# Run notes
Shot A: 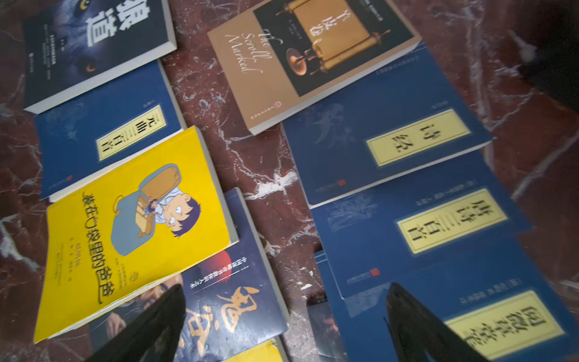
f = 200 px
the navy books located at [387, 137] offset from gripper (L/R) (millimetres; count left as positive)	-107
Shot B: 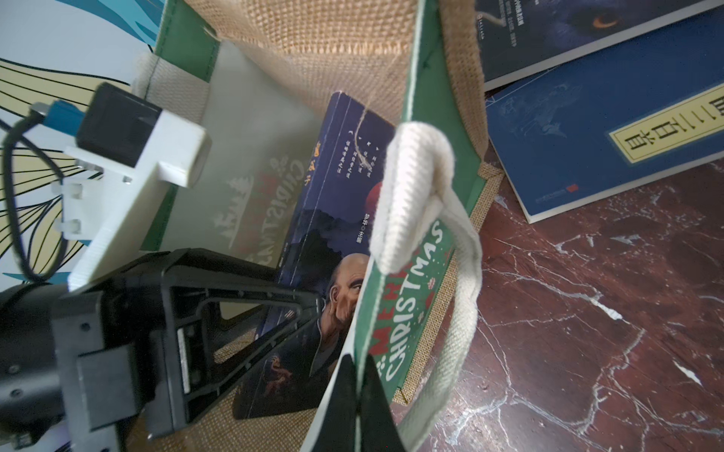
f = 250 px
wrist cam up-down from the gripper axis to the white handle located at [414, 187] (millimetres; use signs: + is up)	66
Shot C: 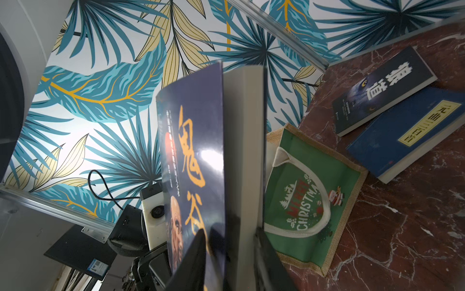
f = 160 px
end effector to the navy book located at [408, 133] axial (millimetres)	246
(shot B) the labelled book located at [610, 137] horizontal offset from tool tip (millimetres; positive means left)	-211
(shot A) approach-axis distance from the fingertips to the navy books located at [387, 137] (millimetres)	148
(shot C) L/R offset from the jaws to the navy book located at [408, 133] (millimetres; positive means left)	-364
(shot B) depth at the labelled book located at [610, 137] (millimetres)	211
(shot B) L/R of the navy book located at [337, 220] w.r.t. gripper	left
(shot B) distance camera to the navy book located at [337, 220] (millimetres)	169
